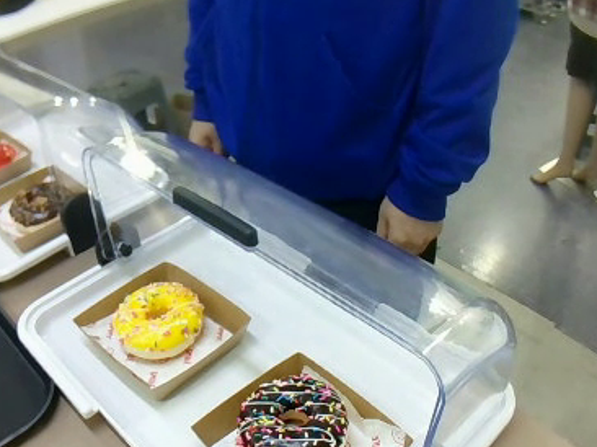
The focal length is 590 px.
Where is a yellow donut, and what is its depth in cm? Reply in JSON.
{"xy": [159, 320], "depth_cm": 58.5}
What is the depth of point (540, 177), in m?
2.247
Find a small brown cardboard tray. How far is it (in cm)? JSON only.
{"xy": [221, 310], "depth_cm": 60.2}
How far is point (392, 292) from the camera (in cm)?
38.8
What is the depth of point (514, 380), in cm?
151.2
